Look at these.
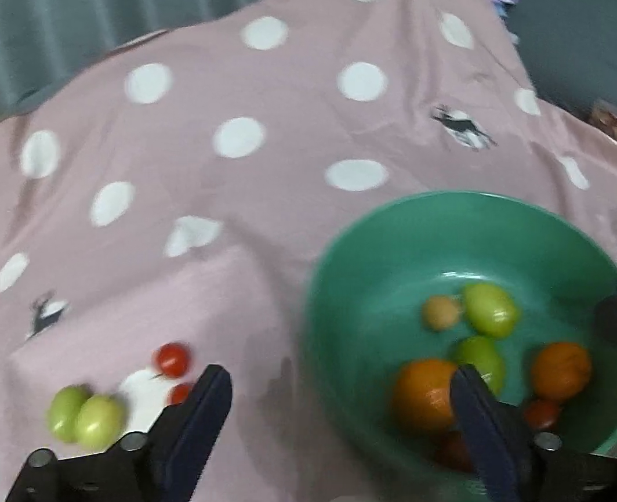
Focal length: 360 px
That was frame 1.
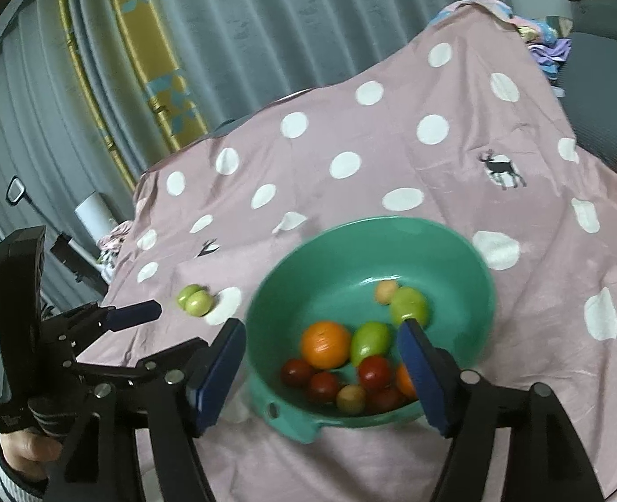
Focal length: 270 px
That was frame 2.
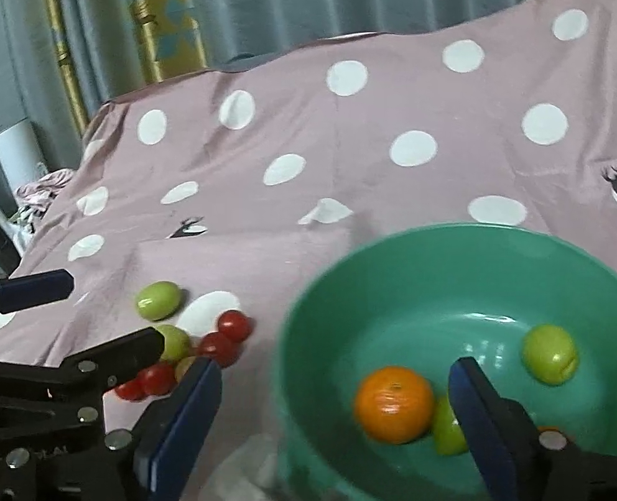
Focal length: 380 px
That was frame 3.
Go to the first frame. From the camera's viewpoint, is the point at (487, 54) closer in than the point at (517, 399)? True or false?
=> false
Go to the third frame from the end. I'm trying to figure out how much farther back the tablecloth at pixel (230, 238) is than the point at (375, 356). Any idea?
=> 96mm
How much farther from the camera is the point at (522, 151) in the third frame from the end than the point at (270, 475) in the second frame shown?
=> 278mm
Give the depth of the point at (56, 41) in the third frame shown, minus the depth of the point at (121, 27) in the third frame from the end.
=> 235mm
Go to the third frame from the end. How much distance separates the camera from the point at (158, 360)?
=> 246mm
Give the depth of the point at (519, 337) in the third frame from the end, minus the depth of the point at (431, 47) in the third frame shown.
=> -330mm
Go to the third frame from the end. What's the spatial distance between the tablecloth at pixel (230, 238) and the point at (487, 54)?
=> 519mm
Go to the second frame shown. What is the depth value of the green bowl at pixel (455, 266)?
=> 218mm
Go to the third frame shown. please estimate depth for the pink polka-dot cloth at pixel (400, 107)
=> 564mm
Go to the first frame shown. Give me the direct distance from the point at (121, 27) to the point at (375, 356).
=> 958mm
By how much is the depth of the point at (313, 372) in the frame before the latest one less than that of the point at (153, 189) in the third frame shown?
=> 456mm
